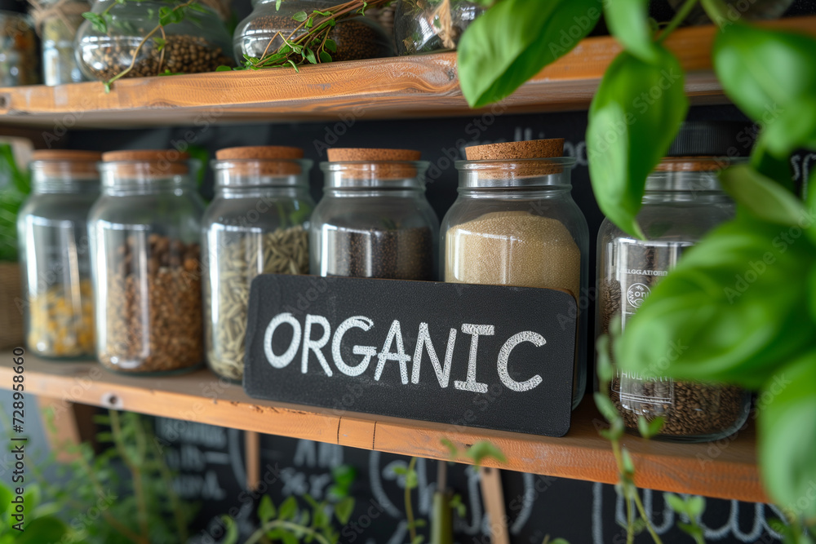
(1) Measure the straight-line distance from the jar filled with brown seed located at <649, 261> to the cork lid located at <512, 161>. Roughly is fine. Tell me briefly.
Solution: Just about 4 in.
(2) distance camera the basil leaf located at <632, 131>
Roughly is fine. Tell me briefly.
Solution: 11 in or so.
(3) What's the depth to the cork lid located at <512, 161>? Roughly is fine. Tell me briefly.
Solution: The depth is 15 in.
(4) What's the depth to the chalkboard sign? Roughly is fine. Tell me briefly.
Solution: I'd say 16 in.
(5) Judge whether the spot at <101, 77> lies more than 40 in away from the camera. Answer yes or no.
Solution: No.
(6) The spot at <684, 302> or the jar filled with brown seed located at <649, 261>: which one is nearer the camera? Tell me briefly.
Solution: That's the spot at <684, 302>.
